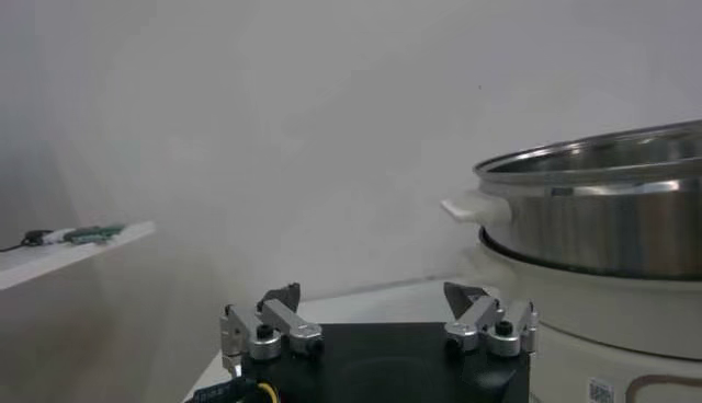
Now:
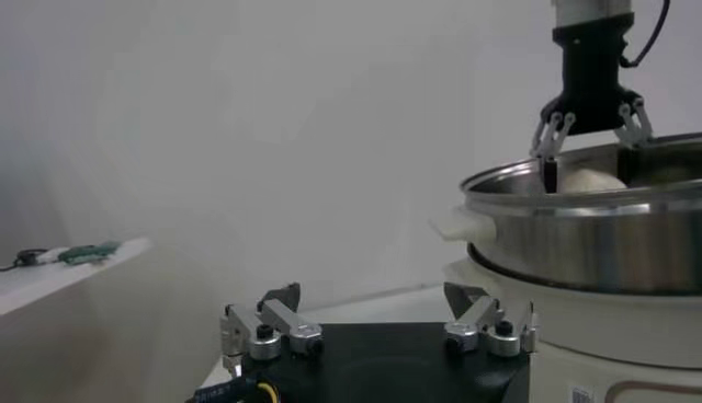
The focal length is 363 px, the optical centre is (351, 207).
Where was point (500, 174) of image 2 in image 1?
[517, 160]
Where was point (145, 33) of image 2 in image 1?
[155, 15]
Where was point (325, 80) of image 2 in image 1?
[335, 65]
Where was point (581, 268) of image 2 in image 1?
[603, 252]
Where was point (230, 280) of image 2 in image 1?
[235, 268]
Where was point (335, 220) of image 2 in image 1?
[342, 209]
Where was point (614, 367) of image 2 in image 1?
[636, 358]
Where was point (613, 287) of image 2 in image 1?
[638, 272]
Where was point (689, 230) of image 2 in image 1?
out of view
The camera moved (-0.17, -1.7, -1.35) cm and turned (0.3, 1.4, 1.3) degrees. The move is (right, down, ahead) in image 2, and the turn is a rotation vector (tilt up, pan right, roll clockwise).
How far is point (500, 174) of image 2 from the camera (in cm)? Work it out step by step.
In image 1: (517, 160)
Lens distortion: small
Corrected for the turn = (517, 160) rotated by (-0.3, -1.4, -1.3) degrees = (505, 159)
Shift in y = 159 - 174 = -15 px
Pixels from centre = 159 - 207 = -48 px
Depth = (focal length * move down - pixels from centre * move ahead) / shift = (363 * (-1.7) - (-48) * (-1.35)) / (-15) = (-617.1 - 64.8) / (-15) = -681.9 / (-15) = 45.5 cm
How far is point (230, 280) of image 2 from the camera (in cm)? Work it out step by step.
In image 1: (235, 268)
Lens distortion: small
Corrected for the turn = (235, 268) rotated by (-0.3, -1.4, -1.3) degrees = (226, 273)
Shift in y = 273 - 280 = -7 px, too small to triangulate
Depth by eye ≈ 72.5 cm
